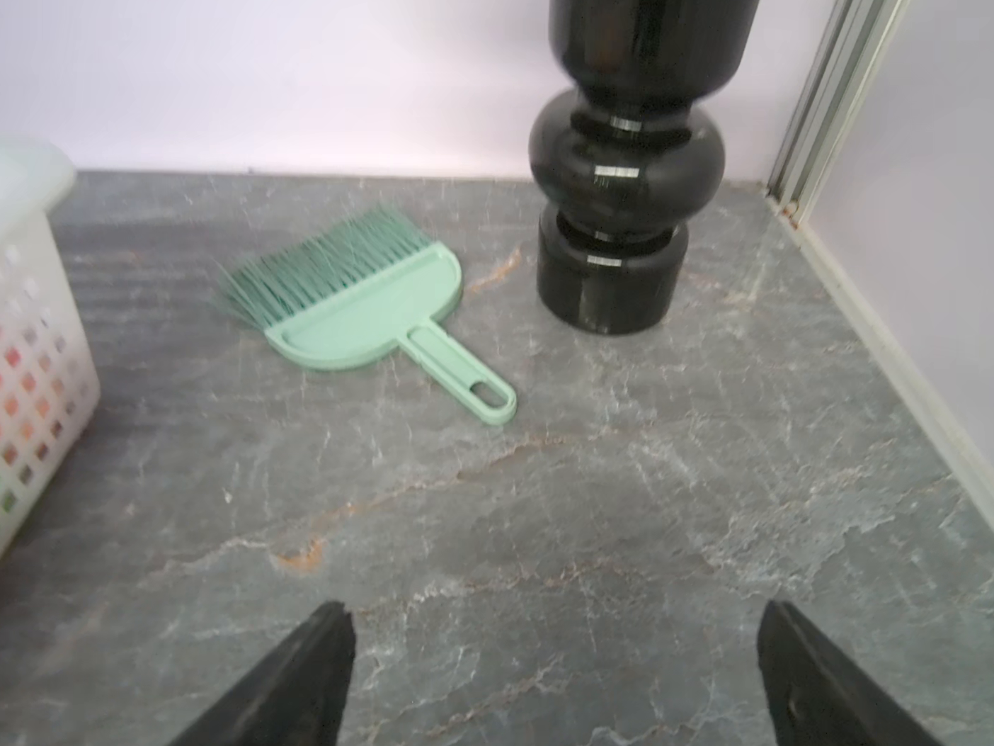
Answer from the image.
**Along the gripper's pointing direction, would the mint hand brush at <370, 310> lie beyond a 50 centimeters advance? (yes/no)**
No.

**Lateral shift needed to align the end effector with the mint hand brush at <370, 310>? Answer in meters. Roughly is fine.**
Close to 0.11 meters left.

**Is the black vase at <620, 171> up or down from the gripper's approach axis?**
Move the gripper up.

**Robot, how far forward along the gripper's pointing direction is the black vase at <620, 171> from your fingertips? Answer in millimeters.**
About 170 millimeters, forward only.

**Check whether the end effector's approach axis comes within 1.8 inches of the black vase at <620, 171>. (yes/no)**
No.

